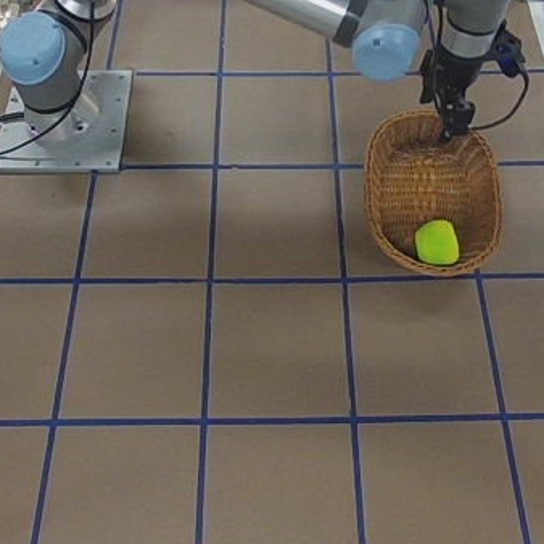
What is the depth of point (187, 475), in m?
0.908
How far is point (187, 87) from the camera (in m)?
1.285
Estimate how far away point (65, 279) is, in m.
1.067
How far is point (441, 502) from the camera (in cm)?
88.8
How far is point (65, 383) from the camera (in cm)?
97.8
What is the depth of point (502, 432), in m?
0.933
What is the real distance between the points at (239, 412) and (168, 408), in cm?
11.5
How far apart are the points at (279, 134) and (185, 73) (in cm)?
26.2
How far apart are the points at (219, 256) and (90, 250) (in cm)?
23.8
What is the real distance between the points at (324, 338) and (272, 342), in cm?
8.8
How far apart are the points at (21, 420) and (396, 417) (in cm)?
59.9
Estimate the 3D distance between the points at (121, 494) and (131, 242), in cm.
42.2
